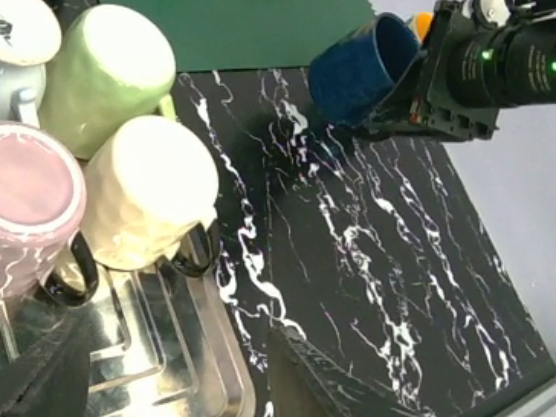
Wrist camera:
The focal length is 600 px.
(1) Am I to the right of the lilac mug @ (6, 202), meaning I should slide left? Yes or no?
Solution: yes
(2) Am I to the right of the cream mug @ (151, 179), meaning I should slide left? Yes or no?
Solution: yes
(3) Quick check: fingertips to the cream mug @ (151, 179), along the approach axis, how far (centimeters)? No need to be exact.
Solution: Roughly 21 cm ahead of the tips.
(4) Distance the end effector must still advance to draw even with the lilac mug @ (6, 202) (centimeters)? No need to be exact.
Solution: 16 cm in the pointing direction.
